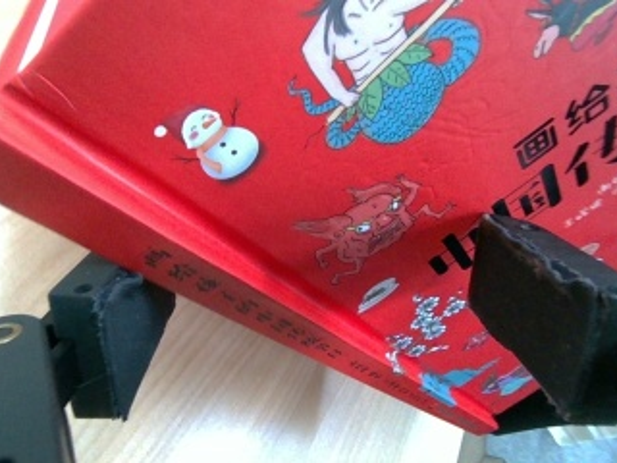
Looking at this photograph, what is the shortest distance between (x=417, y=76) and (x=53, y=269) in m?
0.182

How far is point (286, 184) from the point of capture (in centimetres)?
8.3

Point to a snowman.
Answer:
(213, 143)

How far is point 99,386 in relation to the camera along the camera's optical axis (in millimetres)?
71

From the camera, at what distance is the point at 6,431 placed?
0.153 feet

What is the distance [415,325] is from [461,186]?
0.177ft

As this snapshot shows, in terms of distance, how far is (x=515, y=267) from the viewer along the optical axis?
80mm

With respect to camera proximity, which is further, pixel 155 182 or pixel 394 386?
pixel 394 386

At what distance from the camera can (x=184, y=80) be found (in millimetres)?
61

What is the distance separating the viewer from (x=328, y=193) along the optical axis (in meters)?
0.087

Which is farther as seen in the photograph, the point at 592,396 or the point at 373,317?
the point at 373,317

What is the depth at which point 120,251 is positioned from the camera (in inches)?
2.75

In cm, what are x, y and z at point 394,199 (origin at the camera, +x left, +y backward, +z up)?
(-1.8, -9.2, 0.7)

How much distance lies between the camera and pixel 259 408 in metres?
0.228

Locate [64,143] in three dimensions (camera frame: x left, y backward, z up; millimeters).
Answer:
(37, -60, 13)

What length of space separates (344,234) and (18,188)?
0.207 feet

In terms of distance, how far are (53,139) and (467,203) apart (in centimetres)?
7.9

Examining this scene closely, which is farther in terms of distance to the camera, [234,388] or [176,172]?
[234,388]
